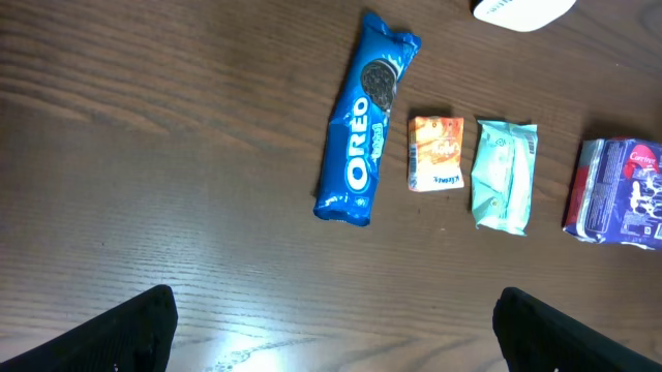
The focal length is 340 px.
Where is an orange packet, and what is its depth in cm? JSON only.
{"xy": [435, 132], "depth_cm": 33.0}
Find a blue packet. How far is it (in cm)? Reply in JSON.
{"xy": [387, 52], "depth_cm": 30.8}
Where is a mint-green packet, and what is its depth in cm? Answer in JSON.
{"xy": [502, 174], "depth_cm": 36.0}
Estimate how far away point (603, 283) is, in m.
0.457
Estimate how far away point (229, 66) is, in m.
0.299
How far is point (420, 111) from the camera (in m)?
0.356
